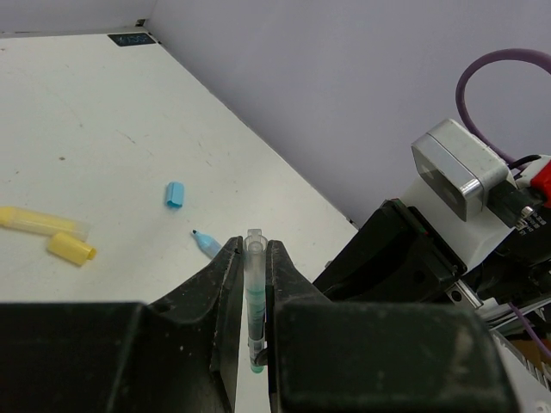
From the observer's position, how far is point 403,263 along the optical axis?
190 mm

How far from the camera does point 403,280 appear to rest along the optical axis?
0.188m

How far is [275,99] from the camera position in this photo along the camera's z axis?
751 mm

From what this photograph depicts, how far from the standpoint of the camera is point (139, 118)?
1.844ft

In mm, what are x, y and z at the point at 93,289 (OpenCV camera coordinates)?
(-190, 87, 364)

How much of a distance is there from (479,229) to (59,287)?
0.375 meters

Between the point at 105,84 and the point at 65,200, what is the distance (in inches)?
10.01

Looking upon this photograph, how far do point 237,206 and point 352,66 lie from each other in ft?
1.179

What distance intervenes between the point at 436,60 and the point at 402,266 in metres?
0.552

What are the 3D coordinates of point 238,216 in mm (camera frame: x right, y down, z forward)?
(-50, 11, 561)

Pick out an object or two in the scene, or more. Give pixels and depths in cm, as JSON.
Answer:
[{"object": "blue cap", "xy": [175, 194], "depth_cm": 48.9}]

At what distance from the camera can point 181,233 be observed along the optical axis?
0.474 meters

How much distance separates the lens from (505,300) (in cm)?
27.8

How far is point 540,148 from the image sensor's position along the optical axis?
23.27 inches

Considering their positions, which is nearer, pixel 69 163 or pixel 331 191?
pixel 69 163

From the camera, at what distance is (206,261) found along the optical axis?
1.548 ft

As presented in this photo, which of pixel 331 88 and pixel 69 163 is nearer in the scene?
pixel 69 163

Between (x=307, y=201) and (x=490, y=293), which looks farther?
(x=307, y=201)
